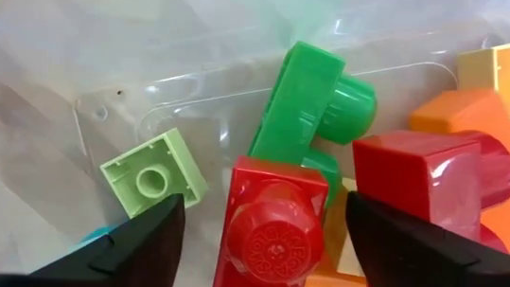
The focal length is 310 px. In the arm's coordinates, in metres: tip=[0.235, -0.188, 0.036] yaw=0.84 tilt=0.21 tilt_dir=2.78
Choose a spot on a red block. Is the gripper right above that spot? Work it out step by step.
Red block: at (264, 244)
Going straight down, the gripper lands at: (272, 211)
Offset right in the picture ≈ -0.003 m
Offset up in the picture ≈ 0.002 m
Picture right, in the arm's axes = (cos(yaw), sin(yaw)) = (cos(0.84), sin(0.84)) = (0.667, 0.745)
Picture up, in the arm's axes = (-sin(yaw), cos(yaw)) = (-0.745, 0.667)
Move = offset right × picture right + offset up × picture up = -0.003 × (0.667, 0.745) + 0.002 × (-0.745, 0.667) = (-0.003, -0.001) m
Target = tip + move = (0.235, -0.188) + (-0.003, -0.001) = (0.232, -0.189) m
Length of the move = √((-0.003)² + (-0.001)²) = 0.003 m
Lined up (within 0.02 m)? 0.003 < 0.02, so yes
